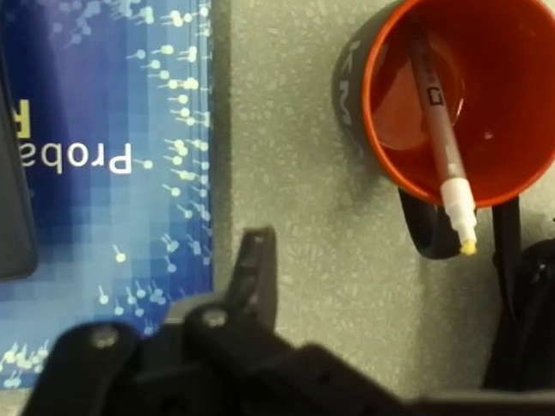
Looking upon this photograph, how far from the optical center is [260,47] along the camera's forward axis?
0.998 ft

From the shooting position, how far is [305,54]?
12.12 inches

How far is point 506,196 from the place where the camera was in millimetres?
244

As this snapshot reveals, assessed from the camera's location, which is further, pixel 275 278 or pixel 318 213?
pixel 318 213

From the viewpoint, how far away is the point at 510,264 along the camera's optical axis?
30.7cm

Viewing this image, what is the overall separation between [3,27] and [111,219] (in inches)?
3.44

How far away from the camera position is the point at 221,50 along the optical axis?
30.2 centimetres

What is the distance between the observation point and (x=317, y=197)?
323 mm

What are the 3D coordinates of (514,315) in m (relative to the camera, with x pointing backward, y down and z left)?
(-0.313, 0.054, -0.119)

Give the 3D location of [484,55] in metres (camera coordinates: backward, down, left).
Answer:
(-0.282, -0.070, -0.095)

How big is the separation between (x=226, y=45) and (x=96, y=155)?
83 millimetres

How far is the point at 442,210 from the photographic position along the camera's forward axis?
264 mm

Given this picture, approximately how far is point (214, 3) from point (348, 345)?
0.190 m

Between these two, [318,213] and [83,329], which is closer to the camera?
[83,329]

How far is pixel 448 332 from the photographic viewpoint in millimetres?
349

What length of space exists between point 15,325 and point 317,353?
214 mm

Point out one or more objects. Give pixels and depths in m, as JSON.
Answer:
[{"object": "black-and-red mug", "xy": [526, 86], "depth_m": 0.264}, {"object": "pen", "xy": [442, 133], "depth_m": 0.252}, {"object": "blue book", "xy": [109, 77], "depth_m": 0.263}]

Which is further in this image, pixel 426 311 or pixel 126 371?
pixel 426 311
